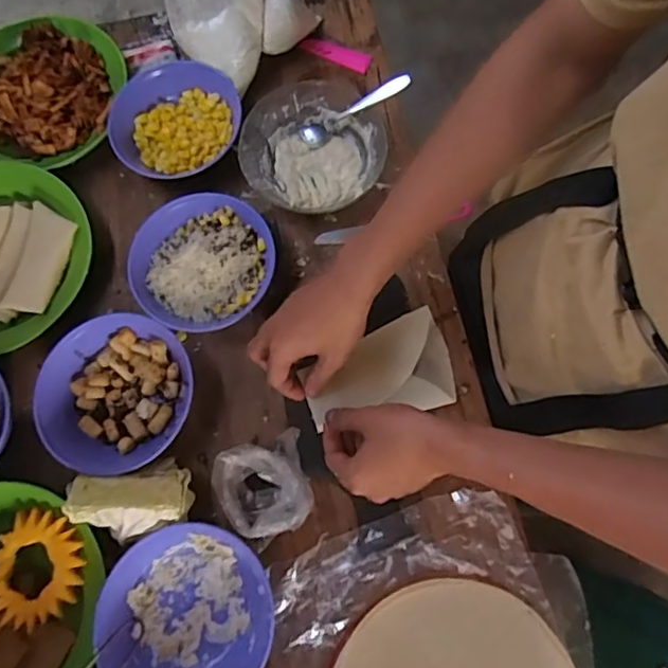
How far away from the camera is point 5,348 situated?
62.2 cm

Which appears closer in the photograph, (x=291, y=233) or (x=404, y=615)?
(x=404, y=615)

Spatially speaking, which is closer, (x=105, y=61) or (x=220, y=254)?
(x=220, y=254)

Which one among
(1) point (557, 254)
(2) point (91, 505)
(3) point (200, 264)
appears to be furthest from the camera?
(3) point (200, 264)

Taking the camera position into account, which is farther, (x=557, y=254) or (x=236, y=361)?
(x=236, y=361)

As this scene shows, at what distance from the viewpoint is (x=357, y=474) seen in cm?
51.0

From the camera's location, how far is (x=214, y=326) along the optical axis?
1.955 feet

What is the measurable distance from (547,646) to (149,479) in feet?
1.27

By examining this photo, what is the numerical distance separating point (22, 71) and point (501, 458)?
2.183 feet

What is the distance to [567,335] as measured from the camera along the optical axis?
0.45 metres

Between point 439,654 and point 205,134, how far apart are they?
0.58m

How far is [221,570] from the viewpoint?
587 mm

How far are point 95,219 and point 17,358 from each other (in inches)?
6.69

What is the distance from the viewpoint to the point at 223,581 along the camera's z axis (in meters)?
0.59

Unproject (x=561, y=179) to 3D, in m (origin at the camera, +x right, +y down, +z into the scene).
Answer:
(0.179, -0.124, 0.452)

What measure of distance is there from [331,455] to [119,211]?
0.38 metres

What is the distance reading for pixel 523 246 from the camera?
1.594 feet

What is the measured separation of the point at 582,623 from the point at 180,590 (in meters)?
0.37

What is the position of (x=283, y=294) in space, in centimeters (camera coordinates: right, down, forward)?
(-5.7, -4.7, 65.4)

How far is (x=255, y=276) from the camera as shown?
24.62 inches

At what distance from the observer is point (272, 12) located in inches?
25.69

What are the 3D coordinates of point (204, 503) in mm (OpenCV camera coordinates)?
(-127, 160, 608)

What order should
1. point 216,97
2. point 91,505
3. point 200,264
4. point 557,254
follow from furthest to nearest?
point 216,97, point 200,264, point 91,505, point 557,254
